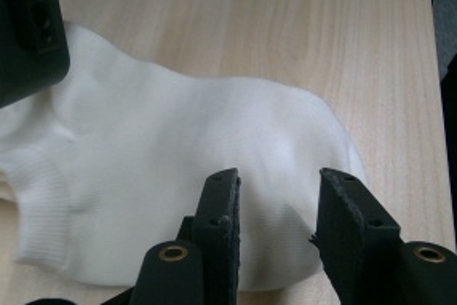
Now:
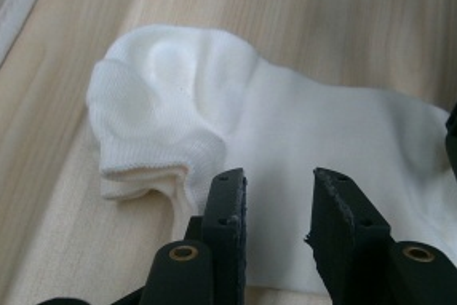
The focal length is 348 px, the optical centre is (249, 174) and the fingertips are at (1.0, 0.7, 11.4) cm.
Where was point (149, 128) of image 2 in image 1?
out of view
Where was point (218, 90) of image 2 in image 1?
[70, 89]
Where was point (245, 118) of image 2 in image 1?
[103, 117]
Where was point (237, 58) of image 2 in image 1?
[91, 53]
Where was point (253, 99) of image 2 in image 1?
[110, 96]
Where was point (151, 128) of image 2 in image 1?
out of view
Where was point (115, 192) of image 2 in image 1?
out of view
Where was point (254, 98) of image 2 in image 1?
[112, 95]
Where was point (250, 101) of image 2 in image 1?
[106, 98]
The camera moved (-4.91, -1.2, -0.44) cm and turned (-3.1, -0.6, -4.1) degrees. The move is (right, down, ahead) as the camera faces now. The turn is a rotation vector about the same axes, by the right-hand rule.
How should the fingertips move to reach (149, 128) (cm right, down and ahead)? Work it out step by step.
Same point in image 1: out of view, so can't triangulate
Depth ≈ 12.2 cm
Right of the camera = (x − centre x) × depth ÷ focal length = (149 − 249) × 12.2 ÷ 348 = -3.5 cm
Down from the camera = (y − centre y) × depth ÷ focal length = (128 − 174) × 12.2 ÷ 348 = -1.6 cm
Offset = (right, down, depth) − fingertips = (-3.5, -1.6, 12.2) − (1.0, 0.7, 11.4) = (-4.5, -2.3, 0.8) cm
Is that point where the fingertips would close? no
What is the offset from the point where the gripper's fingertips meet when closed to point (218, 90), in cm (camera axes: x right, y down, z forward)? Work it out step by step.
Same point in image 1: (70, 89)
Lens distortion: small
With the camera's turn undone = (70, 89) rotated by (3.1, 0.6, 4.1) degrees = (79, 57)
Parallax in x = 79 − 218 = -139 px
Pixels from centre = 79 − 249 = -170 px
Depth = (focal length × move right − pixels from centre × move ahead) ÷ parallax = (348 × (-4.91) − (-170) × (-0.44)) ÷ (-139) = (-1708.68 − 74.8) ÷ (-139) = -1783.48 ÷ (-139) = 12.8 cm
Right of the camera = (x − centre x) × depth ÷ focal length = (218 − 249) × 12.8 ÷ 348 = -1.1 cm
Down from the camera = (y − centre y) × depth ÷ focal length = (90 − 174) × 12.8 ÷ 348 = -3.1 cm
Offset = (right, down, depth) − fingertips = (-1.1, -3.1, 12.8) − (1.0, 0.7, 11.4) = (-2.1, -3.8, 1.4) cm
Is that point where the fingertips would close? no
